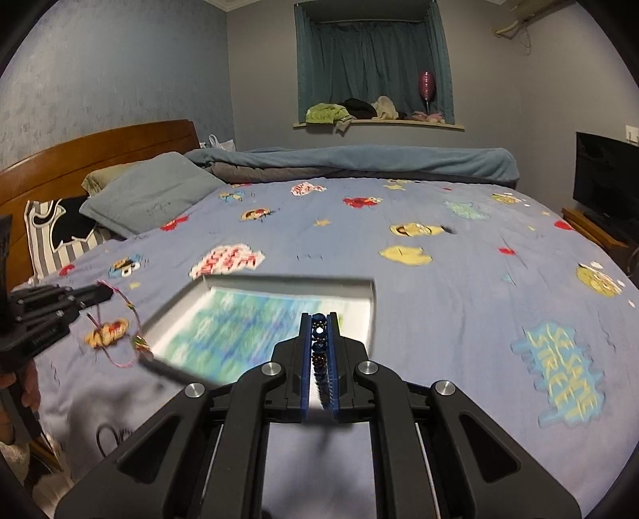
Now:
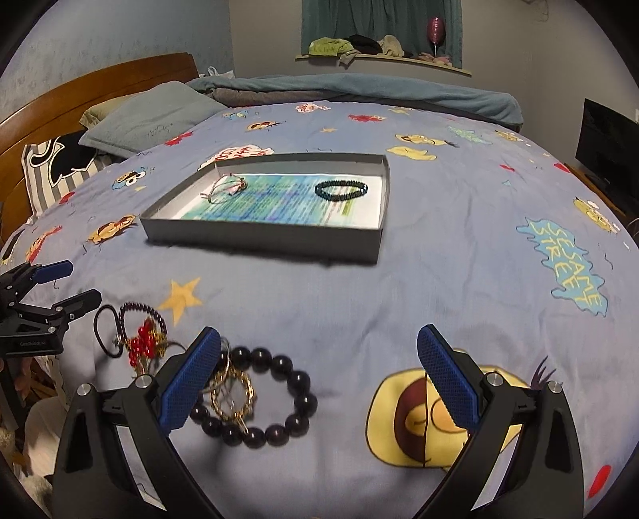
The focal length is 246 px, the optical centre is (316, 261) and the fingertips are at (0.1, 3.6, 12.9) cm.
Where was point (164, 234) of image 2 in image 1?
[154, 363]
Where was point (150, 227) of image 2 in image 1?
[141, 353]
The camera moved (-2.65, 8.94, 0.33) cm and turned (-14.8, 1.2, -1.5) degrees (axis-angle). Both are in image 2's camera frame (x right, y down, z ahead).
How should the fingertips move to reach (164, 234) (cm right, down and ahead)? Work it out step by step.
Match in image 1: (154, 363)
Lens distortion: too large to triangulate
Estimated depth ~ 25.1 cm
Right of the camera ~ -18.0 cm
Down from the camera ~ -3.2 cm
From the fingertips = (right, down, depth) - fingertips = (-18.0, -3.2, 25.1) - (0.1, 3.6, 12.9) = (-18.1, -6.8, 12.2) cm
Would closing now pinch that exact spot? no
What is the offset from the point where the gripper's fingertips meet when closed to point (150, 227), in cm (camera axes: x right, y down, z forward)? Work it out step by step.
Match in image 1: (141, 353)
Lens distortion: too large to triangulate
Estimated depth ~ 25.1 cm
Right of the camera ~ -20.4 cm
Down from the camera ~ -4.2 cm
From the fingertips = (right, down, depth) - fingertips = (-20.4, -4.2, 25.1) - (0.1, 3.6, 12.9) = (-20.5, -7.8, 12.2) cm
Would closing now pinch that exact spot? no
